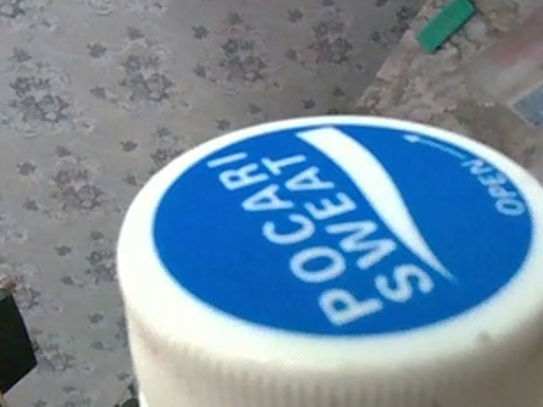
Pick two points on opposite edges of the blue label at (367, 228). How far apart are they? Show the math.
Real size ≈ 3.3 cm
Endpoints: (153, 228), (531, 228)
Size in the image = 531 - 153 = 378 px
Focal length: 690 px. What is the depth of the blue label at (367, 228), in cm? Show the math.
Depth = focal length * real size / size in the image = 690 * 3.3 / 378 = 6.0 cm
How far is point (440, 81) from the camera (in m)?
0.56
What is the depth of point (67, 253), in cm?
62.8
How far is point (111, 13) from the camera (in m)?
0.54
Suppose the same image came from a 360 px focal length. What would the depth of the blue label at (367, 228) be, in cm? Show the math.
Depth = focal length * real size / size in the image = 360 * 3.3 / 378 = 3.1 cm
